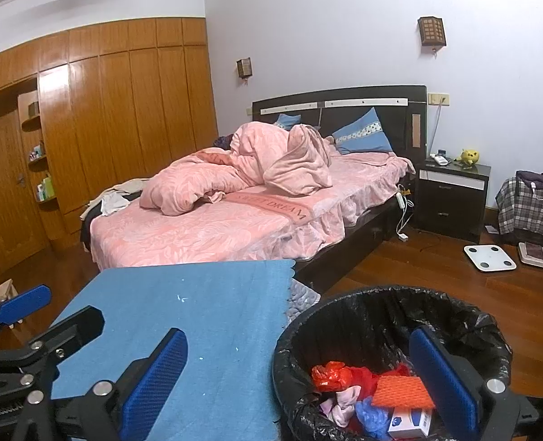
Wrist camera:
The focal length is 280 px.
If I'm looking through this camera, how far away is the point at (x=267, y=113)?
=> 2.940 m
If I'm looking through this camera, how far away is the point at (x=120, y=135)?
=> 2.862 m
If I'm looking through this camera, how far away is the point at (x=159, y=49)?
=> 2.892 m
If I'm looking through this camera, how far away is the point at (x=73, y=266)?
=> 2.168 m
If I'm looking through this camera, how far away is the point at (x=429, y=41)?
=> 1.476 m
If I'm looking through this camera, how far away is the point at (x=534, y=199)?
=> 1.134 m
